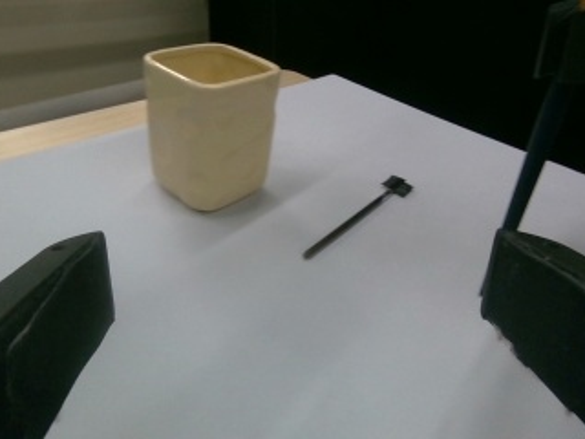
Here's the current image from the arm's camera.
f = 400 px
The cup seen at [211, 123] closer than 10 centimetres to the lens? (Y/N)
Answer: N.
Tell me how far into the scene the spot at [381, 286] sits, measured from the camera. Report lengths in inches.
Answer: 11.5 inches.
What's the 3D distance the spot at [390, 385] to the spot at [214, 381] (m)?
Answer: 0.100 metres.
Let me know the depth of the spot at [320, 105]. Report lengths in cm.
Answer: 54.0 centimetres.
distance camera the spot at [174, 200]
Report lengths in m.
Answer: 0.330 metres.
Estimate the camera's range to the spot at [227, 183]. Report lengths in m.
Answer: 0.313 metres.
